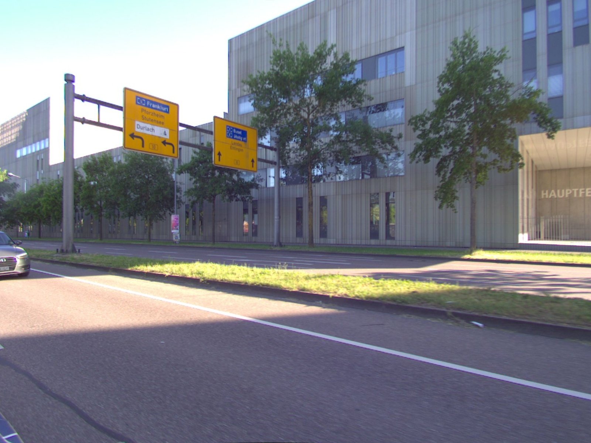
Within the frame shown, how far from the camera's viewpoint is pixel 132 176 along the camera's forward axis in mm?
37165

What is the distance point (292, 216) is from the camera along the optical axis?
1369 inches

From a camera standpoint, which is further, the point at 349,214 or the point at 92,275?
the point at 349,214

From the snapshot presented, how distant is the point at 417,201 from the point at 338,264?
15310 mm

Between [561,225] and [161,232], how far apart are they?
44507mm

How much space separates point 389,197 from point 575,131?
1185cm

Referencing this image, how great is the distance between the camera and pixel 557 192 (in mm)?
38352

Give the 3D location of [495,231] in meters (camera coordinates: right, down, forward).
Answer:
(13.12, 0.63, 25.15)

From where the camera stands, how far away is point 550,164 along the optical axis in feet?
127

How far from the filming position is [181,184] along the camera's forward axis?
36637 mm

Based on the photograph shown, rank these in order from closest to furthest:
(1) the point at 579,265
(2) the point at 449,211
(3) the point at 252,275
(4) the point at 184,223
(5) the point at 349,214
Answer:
(3) the point at 252,275 < (1) the point at 579,265 < (2) the point at 449,211 < (5) the point at 349,214 < (4) the point at 184,223

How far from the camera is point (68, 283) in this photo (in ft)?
31.0

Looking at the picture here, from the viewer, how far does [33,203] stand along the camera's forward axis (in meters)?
52.5

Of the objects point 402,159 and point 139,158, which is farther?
point 139,158

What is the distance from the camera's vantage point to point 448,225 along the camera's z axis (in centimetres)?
2681

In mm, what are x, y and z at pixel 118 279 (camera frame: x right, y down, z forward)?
(-4927, 1563, 9990)

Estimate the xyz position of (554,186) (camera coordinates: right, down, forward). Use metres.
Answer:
(25.78, -3.35, 38.53)

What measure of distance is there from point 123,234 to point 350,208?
36548 mm

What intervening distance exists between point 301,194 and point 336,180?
3.78 metres

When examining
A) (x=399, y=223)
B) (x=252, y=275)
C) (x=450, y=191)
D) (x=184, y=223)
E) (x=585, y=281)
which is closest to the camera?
(x=252, y=275)

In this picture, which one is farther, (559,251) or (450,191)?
(559,251)

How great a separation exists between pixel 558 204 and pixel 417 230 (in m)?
19.9

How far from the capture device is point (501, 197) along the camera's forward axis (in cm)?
2500
